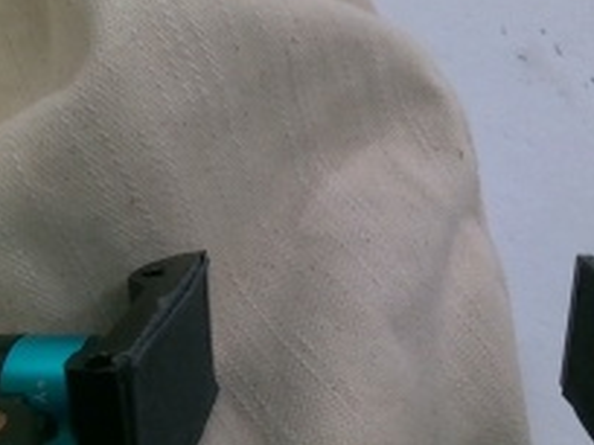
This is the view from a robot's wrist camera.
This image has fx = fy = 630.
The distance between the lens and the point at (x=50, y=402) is eight centimetres.
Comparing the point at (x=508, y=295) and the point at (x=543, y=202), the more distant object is the point at (x=543, y=202).
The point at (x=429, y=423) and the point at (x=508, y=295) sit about five centimetres from each other.
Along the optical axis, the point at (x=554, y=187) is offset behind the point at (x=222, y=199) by seven centimetres.
